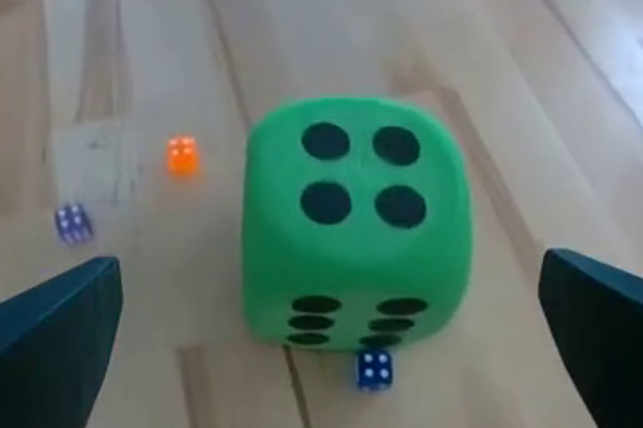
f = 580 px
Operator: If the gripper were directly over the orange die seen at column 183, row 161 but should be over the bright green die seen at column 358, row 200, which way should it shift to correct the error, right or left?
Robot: Right.
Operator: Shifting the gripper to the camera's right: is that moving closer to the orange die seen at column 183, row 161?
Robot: No.
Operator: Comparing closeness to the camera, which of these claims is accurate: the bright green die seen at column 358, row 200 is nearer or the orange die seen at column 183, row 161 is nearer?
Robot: The bright green die is nearer.
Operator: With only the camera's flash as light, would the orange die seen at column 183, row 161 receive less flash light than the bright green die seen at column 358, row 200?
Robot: Yes.
